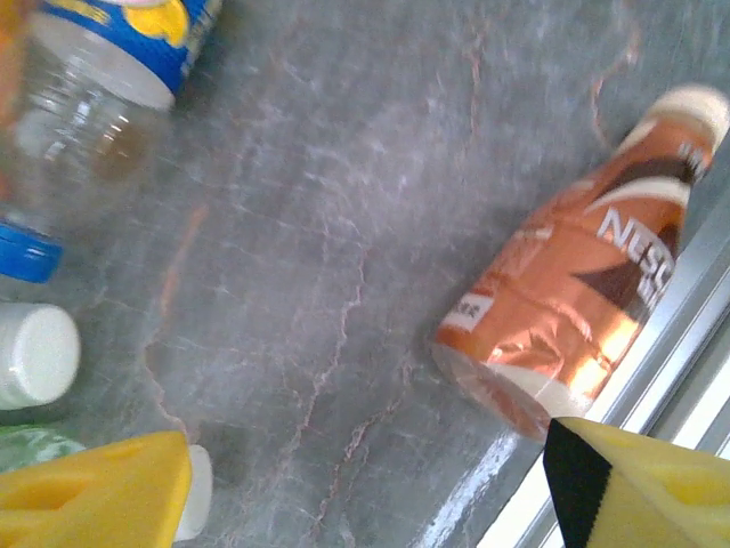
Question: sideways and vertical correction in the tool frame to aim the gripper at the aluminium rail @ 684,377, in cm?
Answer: right by 13.9, down by 5.2

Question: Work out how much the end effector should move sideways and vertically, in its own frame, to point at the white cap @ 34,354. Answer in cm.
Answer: left by 12.5, down by 2.9

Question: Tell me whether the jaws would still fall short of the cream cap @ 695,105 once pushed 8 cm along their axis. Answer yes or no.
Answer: yes

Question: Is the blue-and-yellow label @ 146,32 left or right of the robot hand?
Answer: left

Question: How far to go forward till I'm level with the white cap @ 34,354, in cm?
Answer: 6.8

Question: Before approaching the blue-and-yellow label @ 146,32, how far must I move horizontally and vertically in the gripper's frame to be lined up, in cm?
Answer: left by 8.6, up by 8.2

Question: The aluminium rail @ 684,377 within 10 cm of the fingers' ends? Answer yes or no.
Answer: no

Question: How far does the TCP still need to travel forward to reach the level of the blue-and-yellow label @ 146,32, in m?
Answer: 0.126

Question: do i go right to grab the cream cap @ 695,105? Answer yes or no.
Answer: yes

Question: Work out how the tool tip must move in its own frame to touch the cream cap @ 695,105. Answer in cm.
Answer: right by 13.7, up by 5.5, forward by 13.1

